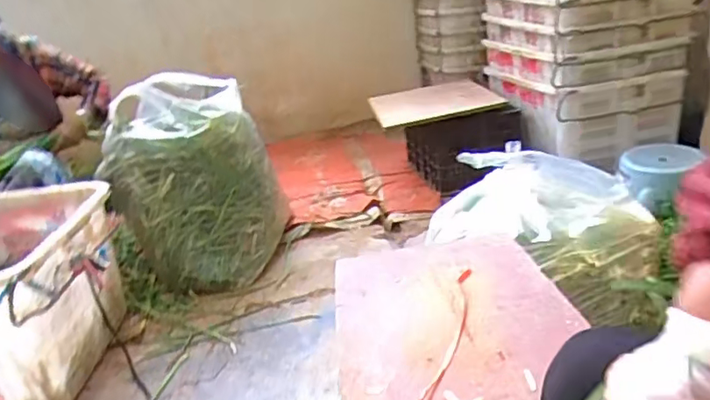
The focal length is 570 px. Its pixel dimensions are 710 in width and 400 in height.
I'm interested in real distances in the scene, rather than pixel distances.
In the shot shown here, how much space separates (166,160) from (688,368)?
4.372 ft

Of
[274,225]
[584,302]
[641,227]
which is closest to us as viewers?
[584,302]

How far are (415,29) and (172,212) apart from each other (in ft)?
4.634

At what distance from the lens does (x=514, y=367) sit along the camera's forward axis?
68.1cm

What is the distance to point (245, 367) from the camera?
125.2 cm

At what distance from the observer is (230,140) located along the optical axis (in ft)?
5.009

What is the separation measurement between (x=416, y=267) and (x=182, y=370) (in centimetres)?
62.4

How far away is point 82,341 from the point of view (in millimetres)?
1231

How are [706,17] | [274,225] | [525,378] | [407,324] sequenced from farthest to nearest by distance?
[706,17] → [274,225] → [407,324] → [525,378]

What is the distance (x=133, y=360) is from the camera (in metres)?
1.328

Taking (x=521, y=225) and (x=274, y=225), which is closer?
(x=521, y=225)

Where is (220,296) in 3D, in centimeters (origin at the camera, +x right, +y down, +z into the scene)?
(-35.6, 25.6, 150.4)

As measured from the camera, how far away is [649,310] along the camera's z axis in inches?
43.34

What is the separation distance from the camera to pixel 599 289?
42.73 inches

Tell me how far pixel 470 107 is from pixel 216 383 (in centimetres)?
125.3

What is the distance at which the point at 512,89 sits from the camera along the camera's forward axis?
2.075 meters

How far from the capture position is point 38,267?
1067mm

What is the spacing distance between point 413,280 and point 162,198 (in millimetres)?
845

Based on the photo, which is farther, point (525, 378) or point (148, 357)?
point (148, 357)

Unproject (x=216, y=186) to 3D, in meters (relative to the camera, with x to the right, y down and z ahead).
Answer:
(-0.364, -0.036, 1.490)

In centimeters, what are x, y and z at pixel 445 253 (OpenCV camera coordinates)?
(15.7, 9.3, 98.0)

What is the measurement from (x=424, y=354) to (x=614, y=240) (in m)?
0.623

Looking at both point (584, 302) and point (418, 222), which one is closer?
point (584, 302)
